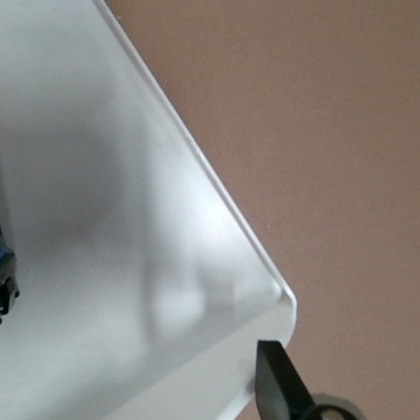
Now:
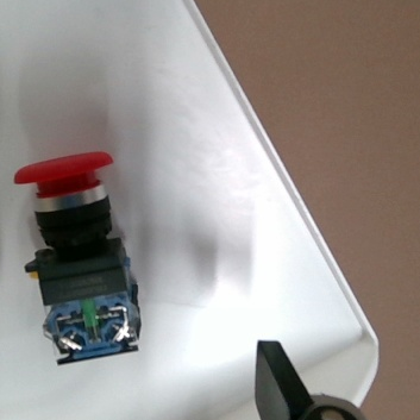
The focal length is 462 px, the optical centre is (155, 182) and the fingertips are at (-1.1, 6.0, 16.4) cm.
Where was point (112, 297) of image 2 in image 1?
out of view
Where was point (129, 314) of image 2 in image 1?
out of view
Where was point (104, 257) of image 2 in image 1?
out of view
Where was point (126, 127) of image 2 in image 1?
out of view
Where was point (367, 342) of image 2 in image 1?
[285, 302]
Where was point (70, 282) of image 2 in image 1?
out of view
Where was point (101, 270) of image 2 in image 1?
out of view
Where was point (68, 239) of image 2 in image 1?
out of view
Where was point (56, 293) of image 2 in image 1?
out of view
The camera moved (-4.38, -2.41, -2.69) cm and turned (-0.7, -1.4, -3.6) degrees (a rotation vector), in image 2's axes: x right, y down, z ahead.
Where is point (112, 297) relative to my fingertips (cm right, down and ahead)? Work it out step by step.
Same point in image 1: out of view, so can't triangulate
Depth by eye: about 17.7 cm
Right of the camera = (x - centre x) * depth / focal length = (112 - 155) * 17.7 / 462 = -1.6 cm
Down from the camera = (y - centre y) * depth / focal length = (297 - 182) * 17.7 / 462 = 4.4 cm
Offset = (right, down, depth) - fingertips = (-1.6, 4.4, 17.7) - (-1.1, 6.0, 16.4) = (-0.5, -1.6, 1.3) cm
Would closing now pinch that exact spot? maybe
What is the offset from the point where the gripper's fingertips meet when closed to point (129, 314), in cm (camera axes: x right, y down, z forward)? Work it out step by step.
Same point in image 1: out of view, so can't triangulate
Depth by eye: about 18.0 cm
Right of the camera = (x - centre x) * depth / focal length = (129 - 155) * 18.0 / 462 = -1.0 cm
Down from the camera = (y - centre y) * depth / focal length = (314 - 182) * 18.0 / 462 = 5.1 cm
Offset = (right, down, depth) - fingertips = (-1.0, 5.1, 18.0) - (-1.1, 6.0, 16.4) = (0.1, -0.9, 1.6) cm
Would closing now pinch that exact spot? no
